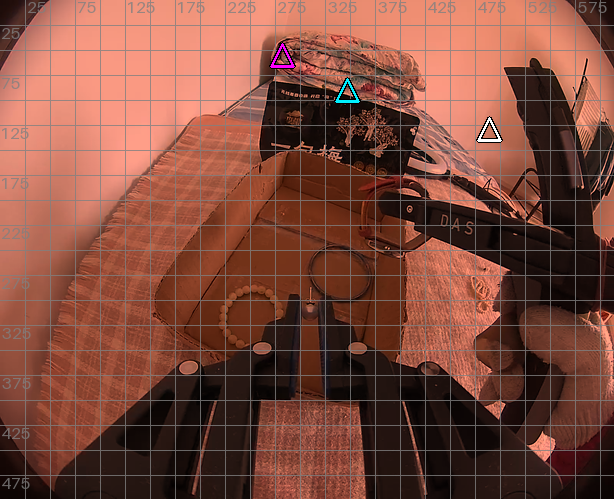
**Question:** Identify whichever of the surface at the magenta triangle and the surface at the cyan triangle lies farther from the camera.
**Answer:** the surface at the cyan triangle

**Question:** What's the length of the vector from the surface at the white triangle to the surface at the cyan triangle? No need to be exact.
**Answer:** 1.38 m

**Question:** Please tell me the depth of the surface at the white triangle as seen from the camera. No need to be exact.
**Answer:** 1.34 m

